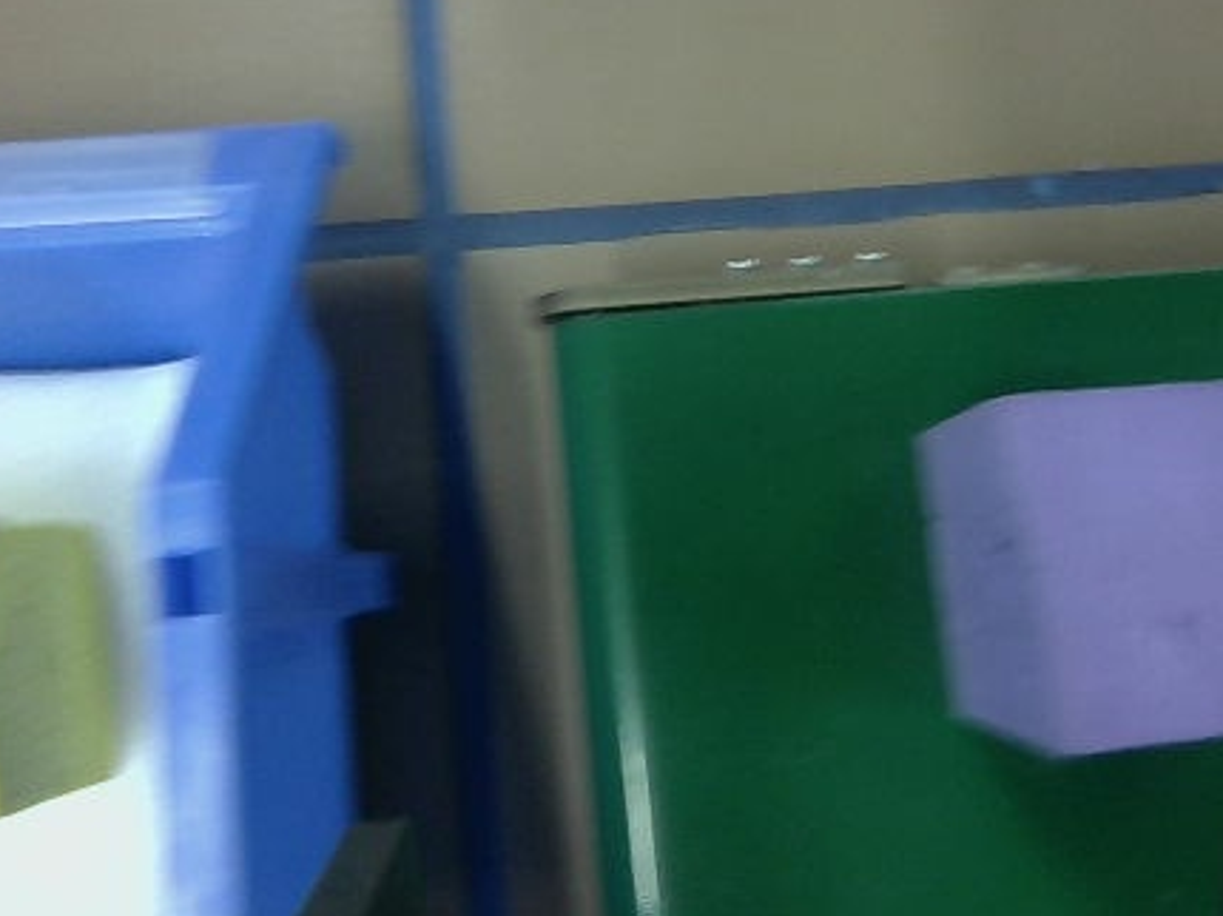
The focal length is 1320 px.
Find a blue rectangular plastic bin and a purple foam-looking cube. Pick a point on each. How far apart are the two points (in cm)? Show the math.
Blue rectangular plastic bin: pixel (135, 251), depth ~ 28.3 cm
Purple foam-looking cube: pixel (1150, 573), depth ~ 24.1 cm
Difference in the image plane ~ 21.4 cm
Depth difference = 28.3 - 24.1 = 4.2 cm
Total distance = sqrt(difference in the image plane**2 + depth difference**2) = sqrt(21.4**2 + 4.2**2) = 21.8 cm
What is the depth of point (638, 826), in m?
0.266
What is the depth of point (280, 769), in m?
0.233
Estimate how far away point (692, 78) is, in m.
0.356
